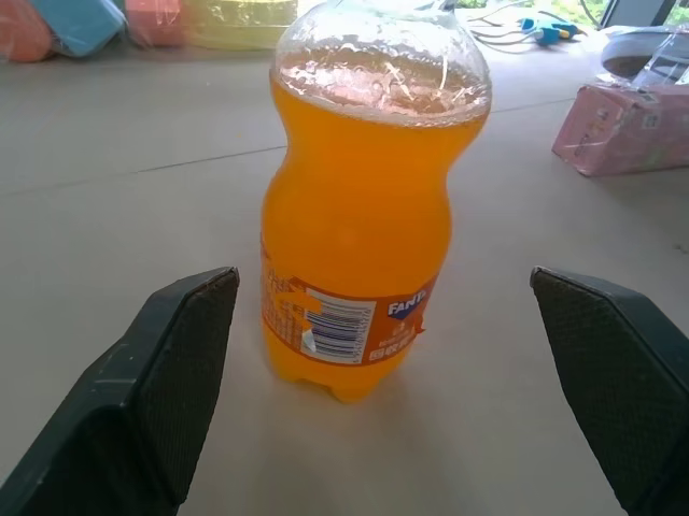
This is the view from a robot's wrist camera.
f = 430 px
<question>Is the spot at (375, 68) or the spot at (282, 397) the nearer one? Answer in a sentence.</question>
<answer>From the camera's viewpoint, the closer of the spot at (375, 68) and the spot at (282, 397) is the spot at (375, 68).</answer>
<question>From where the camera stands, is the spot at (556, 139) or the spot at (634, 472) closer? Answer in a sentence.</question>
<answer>Of the two, the spot at (556, 139) and the spot at (634, 472), the one nearest the camera is the spot at (634, 472).</answer>
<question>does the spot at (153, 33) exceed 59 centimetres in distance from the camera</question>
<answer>no</answer>
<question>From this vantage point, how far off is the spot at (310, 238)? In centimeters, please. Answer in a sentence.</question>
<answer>Measured from the camera, the spot at (310, 238) is 11.6 centimetres away.</answer>
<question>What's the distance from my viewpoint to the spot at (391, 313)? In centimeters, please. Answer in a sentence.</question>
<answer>Measured from the camera, the spot at (391, 313) is 12.7 centimetres away.</answer>
